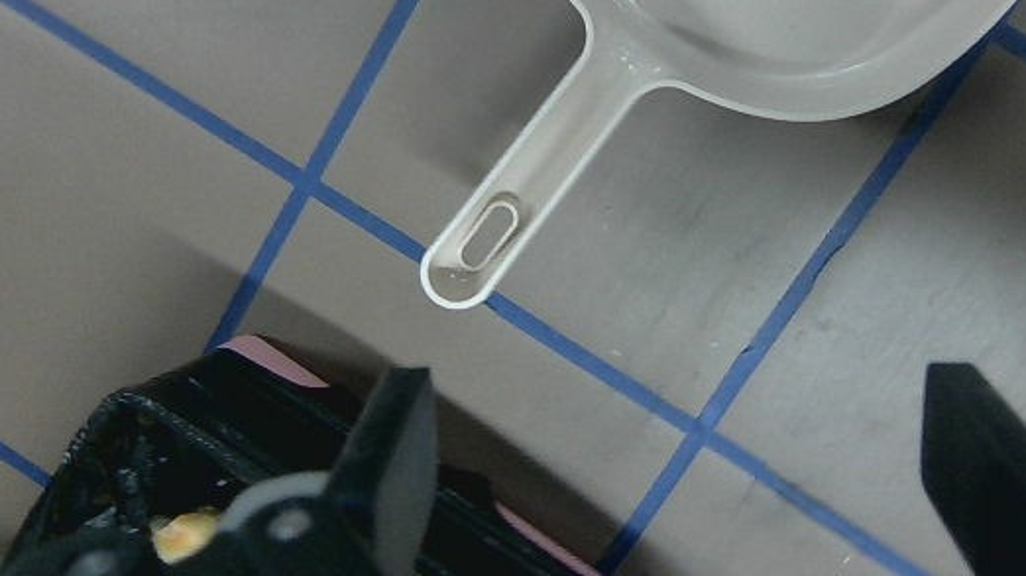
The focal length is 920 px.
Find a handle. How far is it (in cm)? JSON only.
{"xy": [490, 230], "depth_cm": 38.4}
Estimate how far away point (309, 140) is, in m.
0.46
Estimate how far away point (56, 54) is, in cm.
46.8
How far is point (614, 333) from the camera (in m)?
0.46
